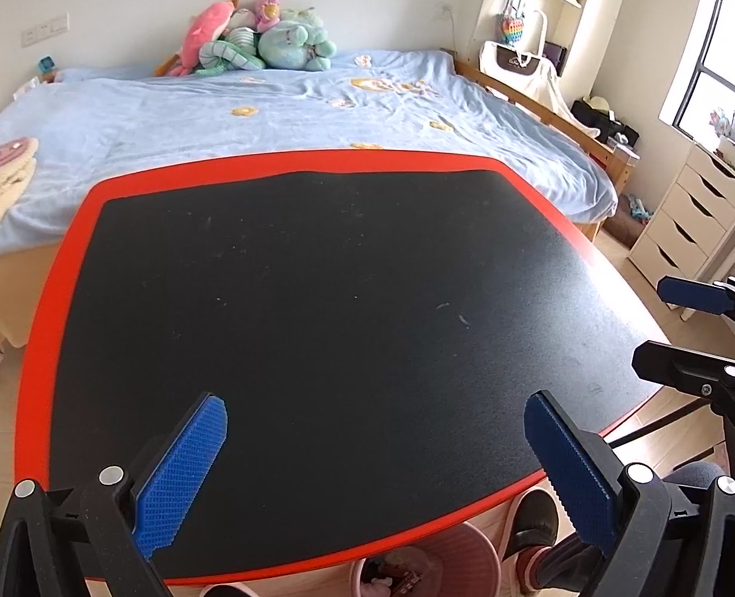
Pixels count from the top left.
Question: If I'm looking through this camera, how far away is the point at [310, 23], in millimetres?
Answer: It's 1087 millimetres away.

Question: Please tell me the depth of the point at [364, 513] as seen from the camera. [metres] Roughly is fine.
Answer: About 0.21 metres from the camera.

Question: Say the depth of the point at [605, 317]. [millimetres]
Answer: Looks like 376 millimetres.

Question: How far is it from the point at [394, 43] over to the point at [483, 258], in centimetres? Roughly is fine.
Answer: Around 149 centimetres, point to point.

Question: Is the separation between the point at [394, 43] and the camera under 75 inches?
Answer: Yes.

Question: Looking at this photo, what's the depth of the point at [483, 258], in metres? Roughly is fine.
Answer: The point at [483, 258] sits about 0.41 metres away.

